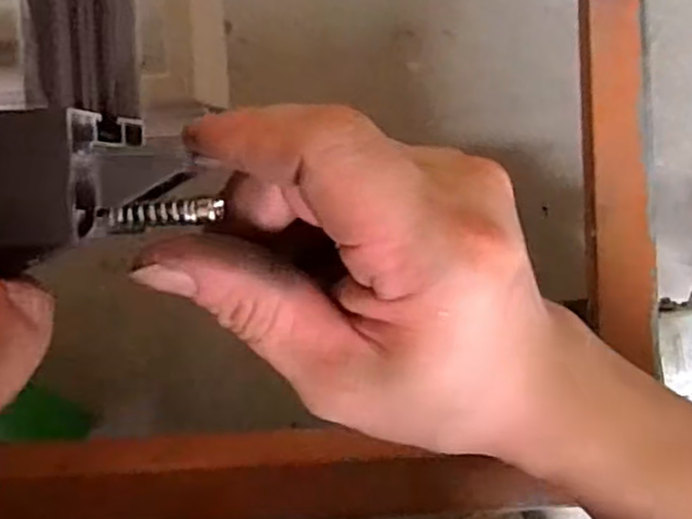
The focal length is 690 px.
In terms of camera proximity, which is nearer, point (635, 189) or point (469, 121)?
point (635, 189)

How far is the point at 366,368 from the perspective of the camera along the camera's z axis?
0.639ft

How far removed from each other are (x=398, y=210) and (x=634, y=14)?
274 millimetres

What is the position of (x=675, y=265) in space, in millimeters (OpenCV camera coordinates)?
(284, 7, 549)

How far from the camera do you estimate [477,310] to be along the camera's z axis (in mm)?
175

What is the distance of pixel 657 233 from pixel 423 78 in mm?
242

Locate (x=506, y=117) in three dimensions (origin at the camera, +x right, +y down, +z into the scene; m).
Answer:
(0.137, -0.121, 0.561)

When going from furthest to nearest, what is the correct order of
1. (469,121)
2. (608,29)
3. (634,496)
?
(469,121) > (608,29) > (634,496)

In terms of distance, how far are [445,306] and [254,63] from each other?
46.4 cm

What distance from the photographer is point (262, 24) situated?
58.7cm

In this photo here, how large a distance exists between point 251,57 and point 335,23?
0.074m

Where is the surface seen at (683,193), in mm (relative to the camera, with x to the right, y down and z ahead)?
(287, -55, 536)

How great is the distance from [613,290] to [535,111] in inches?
8.67

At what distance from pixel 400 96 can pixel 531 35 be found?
0.122 metres

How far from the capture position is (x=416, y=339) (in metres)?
0.181

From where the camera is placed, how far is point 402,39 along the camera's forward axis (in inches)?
22.83

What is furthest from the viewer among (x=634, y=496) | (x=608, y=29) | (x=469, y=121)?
(x=469, y=121)

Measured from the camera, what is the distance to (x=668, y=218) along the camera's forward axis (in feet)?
1.789

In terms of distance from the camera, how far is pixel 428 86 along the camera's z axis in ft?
1.903

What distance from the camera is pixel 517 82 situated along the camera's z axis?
554 millimetres

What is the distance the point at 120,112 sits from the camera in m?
0.216

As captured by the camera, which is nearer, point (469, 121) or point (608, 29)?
point (608, 29)
